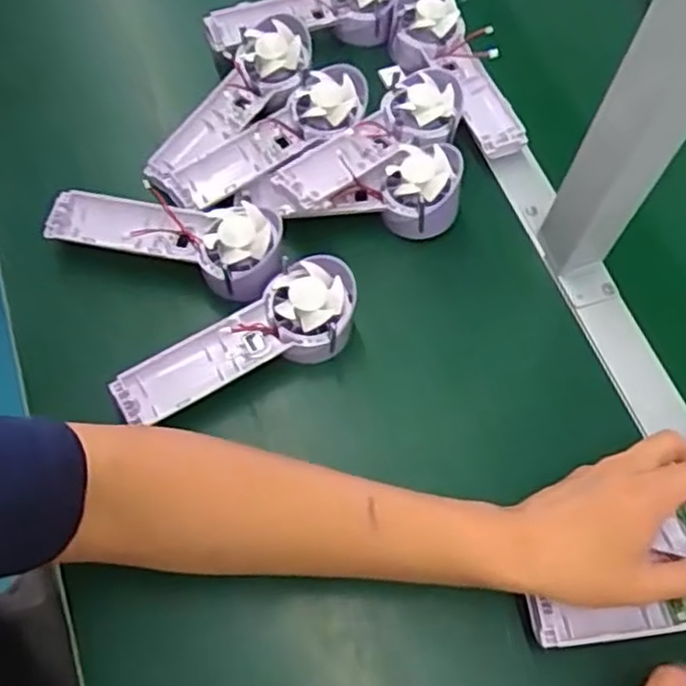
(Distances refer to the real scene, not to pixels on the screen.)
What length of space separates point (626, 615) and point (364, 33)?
0.505 meters

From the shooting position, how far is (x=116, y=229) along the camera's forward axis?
514 millimetres

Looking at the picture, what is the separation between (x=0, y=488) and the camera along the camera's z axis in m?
0.362

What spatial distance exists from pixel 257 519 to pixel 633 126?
0.316 meters

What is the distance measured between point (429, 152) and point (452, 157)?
0.75 inches

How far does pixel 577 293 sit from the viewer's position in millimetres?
559

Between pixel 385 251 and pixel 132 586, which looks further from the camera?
pixel 385 251

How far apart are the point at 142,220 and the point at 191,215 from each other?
0.035 m

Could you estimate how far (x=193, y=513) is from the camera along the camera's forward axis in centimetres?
37.5

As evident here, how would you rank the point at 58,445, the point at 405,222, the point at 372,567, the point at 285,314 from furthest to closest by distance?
the point at 405,222 > the point at 285,314 > the point at 372,567 > the point at 58,445

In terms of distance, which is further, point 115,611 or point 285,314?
point 285,314

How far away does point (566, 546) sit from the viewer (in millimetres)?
398

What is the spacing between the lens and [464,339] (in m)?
0.586

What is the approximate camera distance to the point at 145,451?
15.22 inches

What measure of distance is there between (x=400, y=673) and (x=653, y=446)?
20.4 centimetres

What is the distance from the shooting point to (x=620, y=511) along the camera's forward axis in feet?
1.308

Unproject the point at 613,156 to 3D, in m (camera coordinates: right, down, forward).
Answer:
(0.169, -0.117, 0.457)

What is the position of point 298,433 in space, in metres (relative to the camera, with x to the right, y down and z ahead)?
(-0.032, 0.065, 0.526)

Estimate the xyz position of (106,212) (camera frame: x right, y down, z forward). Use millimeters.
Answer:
(-171, -94, 528)

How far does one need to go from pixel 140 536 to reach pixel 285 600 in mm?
122

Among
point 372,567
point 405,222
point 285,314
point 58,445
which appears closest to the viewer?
point 58,445

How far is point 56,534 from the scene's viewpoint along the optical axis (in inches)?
14.72

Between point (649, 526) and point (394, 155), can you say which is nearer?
point (649, 526)
